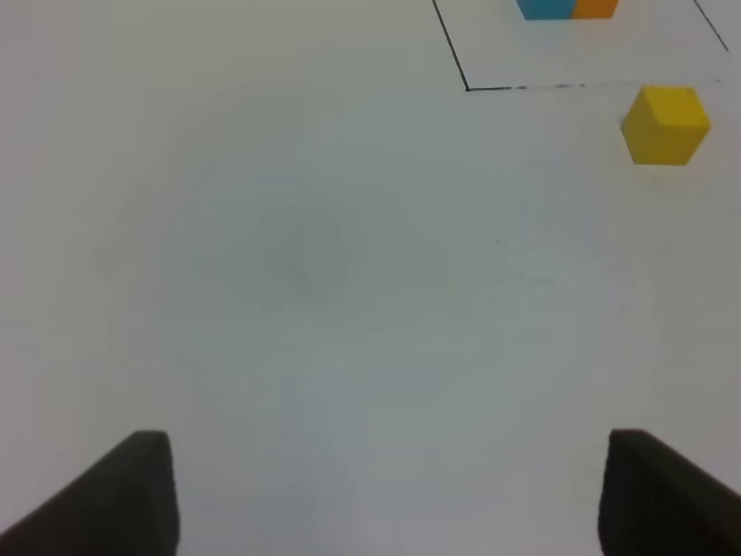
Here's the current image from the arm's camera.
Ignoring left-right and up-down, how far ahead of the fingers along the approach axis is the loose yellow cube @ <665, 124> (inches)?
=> 14.8 inches
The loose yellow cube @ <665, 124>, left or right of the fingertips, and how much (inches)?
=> 7.6 inches to the right
